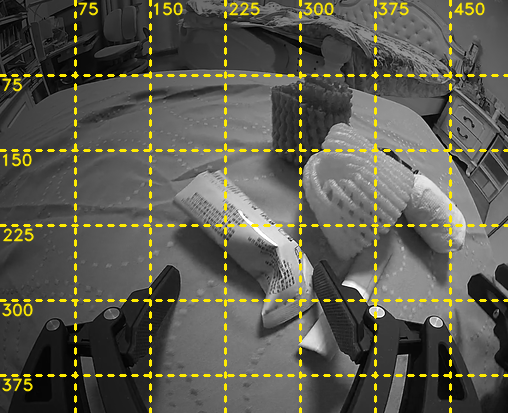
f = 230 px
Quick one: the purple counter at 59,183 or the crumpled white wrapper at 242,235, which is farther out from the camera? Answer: purple counter
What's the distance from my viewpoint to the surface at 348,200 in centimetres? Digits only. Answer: 10.7
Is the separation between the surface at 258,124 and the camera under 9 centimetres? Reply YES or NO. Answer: NO
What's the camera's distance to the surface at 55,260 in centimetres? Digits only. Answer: 10.7
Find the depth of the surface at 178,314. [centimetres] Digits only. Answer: 10.4
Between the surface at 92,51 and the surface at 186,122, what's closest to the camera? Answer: surface at 186,122
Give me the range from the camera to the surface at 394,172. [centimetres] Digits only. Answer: 11.1
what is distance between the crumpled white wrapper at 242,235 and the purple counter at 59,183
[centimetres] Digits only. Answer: 17.8
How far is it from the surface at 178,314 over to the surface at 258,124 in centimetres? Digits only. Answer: 18.0
